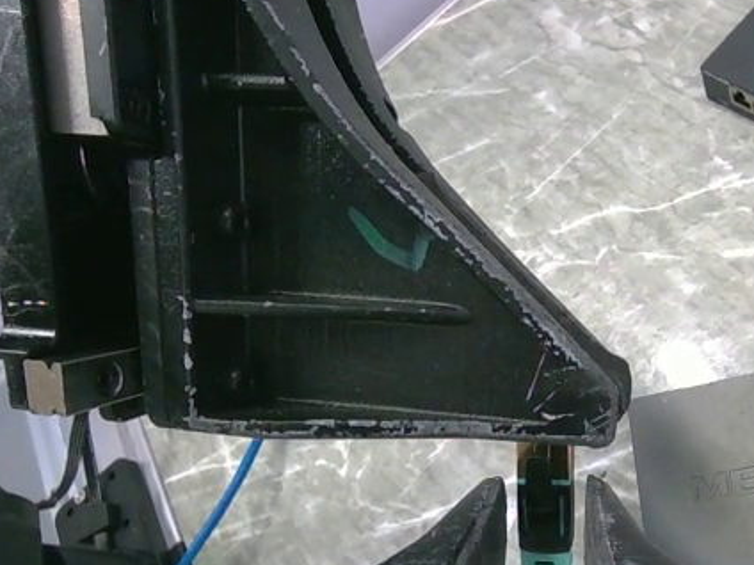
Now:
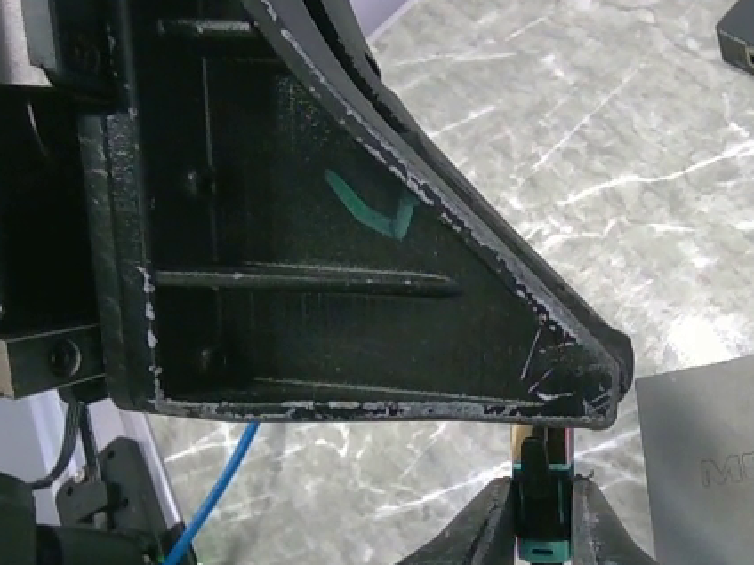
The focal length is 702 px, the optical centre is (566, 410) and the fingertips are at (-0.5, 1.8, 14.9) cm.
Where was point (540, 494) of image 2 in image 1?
[542, 508]
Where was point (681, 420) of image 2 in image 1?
[672, 438]
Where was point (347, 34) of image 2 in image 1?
[369, 83]
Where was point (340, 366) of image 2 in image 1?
[359, 387]
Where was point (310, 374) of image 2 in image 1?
[331, 394]
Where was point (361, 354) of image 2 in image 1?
[379, 376]
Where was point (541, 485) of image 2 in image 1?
[544, 499]
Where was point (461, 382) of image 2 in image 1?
[471, 403]
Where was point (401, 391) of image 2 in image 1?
[415, 411]
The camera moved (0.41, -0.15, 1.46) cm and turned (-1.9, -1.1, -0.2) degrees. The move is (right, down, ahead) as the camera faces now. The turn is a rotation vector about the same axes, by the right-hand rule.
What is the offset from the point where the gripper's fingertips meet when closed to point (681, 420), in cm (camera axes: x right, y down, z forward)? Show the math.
In image 1: (672, 438)
Lens distortion: small
With the camera's turn undone = (672, 438) rotated by (1.9, 1.1, 0.2) degrees = (686, 415)
Shift in x = 686 - 681 = 5 px, too small to triangulate
Depth ≈ 31.0 cm
Right of the camera = (x - centre x) × depth / focal length = (681 - 566) × 31.0 / 702 = 5.1 cm
Down from the camera = (y - centre y) × depth / focal length = (420 - 410) × 31.0 / 702 = 0.4 cm
From the fingertips = (right, down, depth) - fingertips = (5.1, 0.4, 31.0) - (-0.5, 1.8, 14.9) = (5.6, -1.4, 16.1) cm
Is that point where the fingertips would close? no
